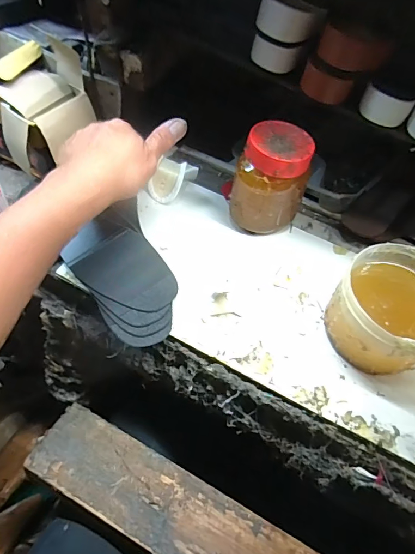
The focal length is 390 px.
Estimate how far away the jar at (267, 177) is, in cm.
44.4
